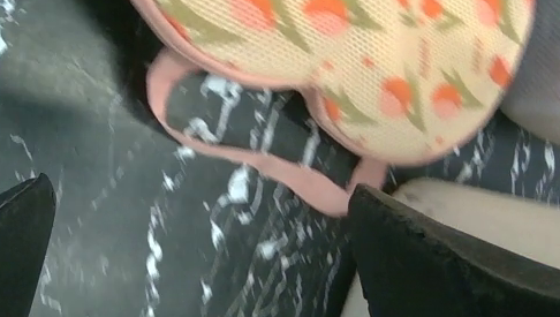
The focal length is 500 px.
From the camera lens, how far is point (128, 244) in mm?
246

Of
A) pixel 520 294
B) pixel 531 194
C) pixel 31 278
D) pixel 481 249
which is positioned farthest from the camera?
pixel 531 194

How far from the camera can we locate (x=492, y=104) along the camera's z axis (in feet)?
1.151

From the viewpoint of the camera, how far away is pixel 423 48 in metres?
0.301

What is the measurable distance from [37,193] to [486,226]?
0.839ft

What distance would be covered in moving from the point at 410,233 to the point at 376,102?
0.185 m

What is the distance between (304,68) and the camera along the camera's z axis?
0.238m

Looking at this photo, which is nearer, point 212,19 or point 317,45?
point 212,19

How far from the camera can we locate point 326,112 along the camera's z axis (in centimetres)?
27.5

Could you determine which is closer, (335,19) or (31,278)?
(31,278)

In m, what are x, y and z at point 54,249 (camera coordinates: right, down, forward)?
(-0.105, 0.043, 0.222)

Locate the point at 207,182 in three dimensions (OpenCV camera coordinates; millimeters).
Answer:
(-40, 13, 270)

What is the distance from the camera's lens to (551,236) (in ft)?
0.936

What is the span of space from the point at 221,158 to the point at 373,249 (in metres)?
0.153

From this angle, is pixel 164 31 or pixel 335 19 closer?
pixel 164 31

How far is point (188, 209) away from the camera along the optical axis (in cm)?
26.5

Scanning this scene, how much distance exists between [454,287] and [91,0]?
188mm

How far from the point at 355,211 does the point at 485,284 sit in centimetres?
6.5

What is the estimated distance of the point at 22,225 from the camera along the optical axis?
0.117 meters

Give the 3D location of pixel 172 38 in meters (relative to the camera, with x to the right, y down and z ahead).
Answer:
(-0.042, -0.047, 0.188)

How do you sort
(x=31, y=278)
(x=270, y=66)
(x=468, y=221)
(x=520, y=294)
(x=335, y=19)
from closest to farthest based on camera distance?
1. (x=520, y=294)
2. (x=31, y=278)
3. (x=270, y=66)
4. (x=335, y=19)
5. (x=468, y=221)

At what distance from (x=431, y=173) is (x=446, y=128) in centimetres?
7.5

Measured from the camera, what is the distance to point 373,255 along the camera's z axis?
0.428ft
